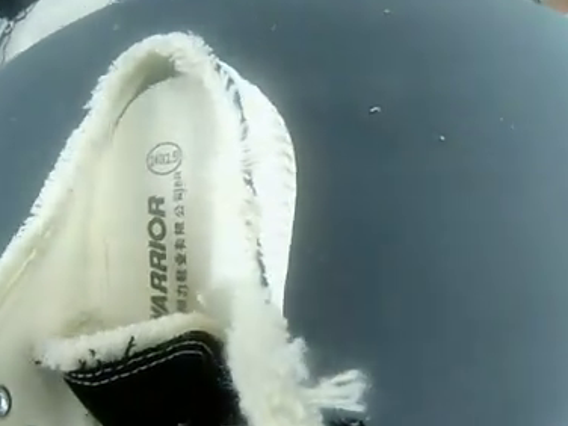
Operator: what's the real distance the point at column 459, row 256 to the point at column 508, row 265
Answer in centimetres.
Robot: 3.4 cm
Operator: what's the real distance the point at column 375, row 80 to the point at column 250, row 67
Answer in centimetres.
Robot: 6.5 cm
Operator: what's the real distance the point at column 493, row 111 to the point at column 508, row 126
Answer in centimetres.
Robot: 1.3 cm
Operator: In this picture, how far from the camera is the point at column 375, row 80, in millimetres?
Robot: 155 mm
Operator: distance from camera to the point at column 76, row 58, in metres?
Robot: 0.166 m
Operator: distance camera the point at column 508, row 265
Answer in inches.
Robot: 5.5 in
